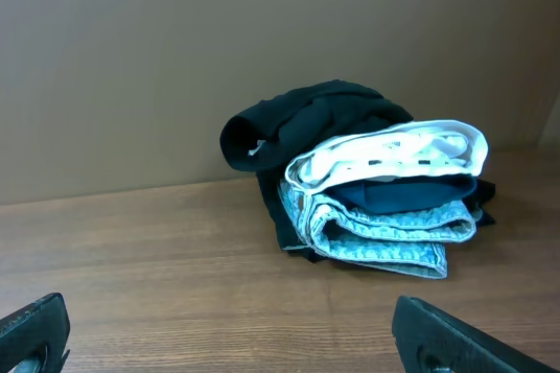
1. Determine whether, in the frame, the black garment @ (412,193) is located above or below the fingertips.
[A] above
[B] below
A
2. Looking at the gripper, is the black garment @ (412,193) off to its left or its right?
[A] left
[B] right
B
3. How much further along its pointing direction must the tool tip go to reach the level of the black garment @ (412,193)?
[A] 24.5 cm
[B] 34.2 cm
A
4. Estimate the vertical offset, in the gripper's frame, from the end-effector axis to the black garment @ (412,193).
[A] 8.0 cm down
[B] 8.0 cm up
A
